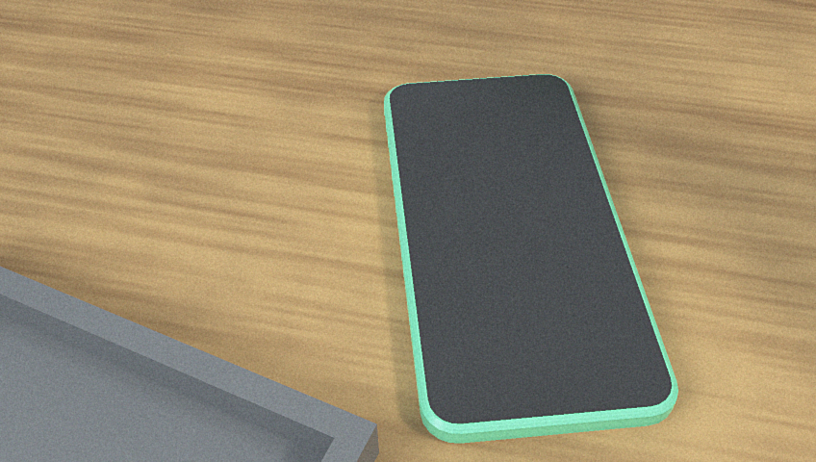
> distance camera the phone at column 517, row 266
Roughly 25.0 cm.
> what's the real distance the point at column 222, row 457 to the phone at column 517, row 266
Roughly 9.9 cm.
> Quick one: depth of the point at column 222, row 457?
Roughly 21.6 cm.
